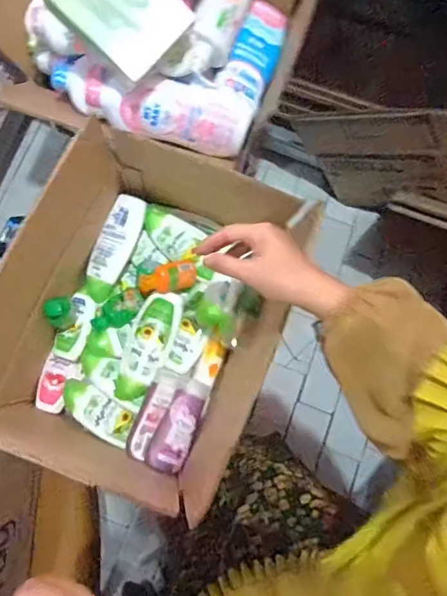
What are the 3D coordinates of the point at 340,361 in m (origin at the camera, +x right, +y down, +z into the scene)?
(0.096, 0.051, 0.407)

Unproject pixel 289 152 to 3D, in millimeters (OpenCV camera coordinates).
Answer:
(173, -387, 1213)

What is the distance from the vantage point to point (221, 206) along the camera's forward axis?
64.2 centimetres

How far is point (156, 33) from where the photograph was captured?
1.699 feet

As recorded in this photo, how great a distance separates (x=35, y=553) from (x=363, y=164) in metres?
1.090

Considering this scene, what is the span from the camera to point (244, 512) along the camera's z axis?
28.02 inches

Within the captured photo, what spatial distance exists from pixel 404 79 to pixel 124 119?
68.4 cm

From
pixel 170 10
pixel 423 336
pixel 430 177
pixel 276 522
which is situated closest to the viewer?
pixel 423 336

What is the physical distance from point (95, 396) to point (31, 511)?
24.0 cm

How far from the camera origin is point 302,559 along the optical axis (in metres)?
0.553

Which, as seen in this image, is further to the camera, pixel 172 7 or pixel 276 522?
pixel 276 522

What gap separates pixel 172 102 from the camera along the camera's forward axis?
1.929ft

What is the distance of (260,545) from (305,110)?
36.05 inches

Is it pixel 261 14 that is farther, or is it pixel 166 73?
pixel 261 14

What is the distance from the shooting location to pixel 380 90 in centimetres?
102.1

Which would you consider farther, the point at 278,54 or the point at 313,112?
the point at 313,112

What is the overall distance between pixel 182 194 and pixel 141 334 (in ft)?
0.720

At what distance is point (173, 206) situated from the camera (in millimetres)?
728

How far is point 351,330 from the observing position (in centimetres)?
39.3

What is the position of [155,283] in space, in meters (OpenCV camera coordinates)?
(-0.104, -0.024, 0.705)

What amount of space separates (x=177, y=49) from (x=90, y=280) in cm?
36.0

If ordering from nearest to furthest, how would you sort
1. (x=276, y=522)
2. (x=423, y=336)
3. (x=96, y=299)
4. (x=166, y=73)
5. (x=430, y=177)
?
(x=423, y=336) → (x=166, y=73) → (x=276, y=522) → (x=96, y=299) → (x=430, y=177)

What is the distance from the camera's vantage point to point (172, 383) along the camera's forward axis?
0.684 meters
